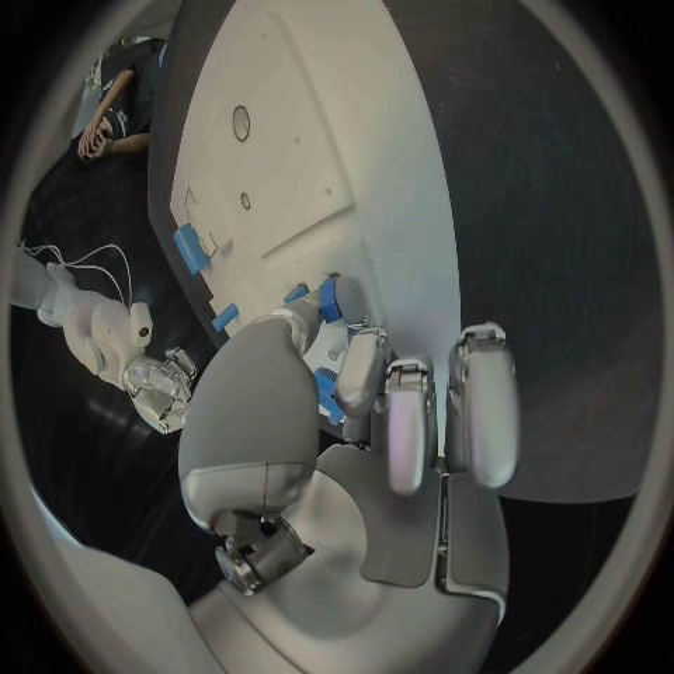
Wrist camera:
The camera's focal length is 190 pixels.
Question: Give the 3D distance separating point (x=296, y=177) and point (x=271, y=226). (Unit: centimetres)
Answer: 4 cm

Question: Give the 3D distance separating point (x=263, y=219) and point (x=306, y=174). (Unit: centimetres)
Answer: 6 cm

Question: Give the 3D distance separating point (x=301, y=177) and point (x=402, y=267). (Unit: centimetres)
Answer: 8 cm

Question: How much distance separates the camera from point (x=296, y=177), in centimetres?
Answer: 10 cm

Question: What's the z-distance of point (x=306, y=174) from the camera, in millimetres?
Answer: 97 mm

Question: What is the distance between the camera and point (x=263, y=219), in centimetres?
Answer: 13 cm

